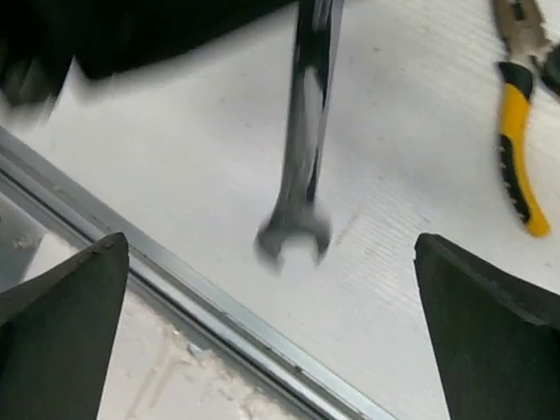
Query: If grasping right here misses the yellow handle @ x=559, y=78, was the gripper too far to the right or left in the camera view?
Result: left
Query: If I rotate the picture 90 degrees clockwise, is the gripper below or above the yellow handle?
Result: above
